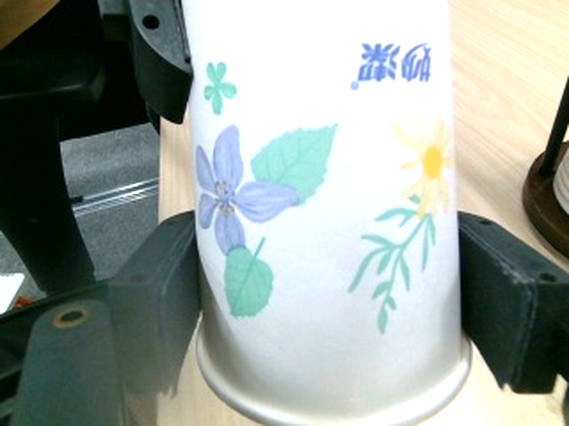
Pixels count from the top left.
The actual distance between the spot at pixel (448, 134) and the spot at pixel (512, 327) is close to three centimetres.
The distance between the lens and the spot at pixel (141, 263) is seven centimetres.
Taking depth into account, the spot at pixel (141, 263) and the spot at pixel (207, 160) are two centimetres apart.
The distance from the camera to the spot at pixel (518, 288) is six centimetres.
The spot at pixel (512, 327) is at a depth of six centimetres.
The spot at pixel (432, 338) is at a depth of six centimetres.
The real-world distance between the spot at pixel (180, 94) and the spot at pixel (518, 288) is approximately seven centimetres.
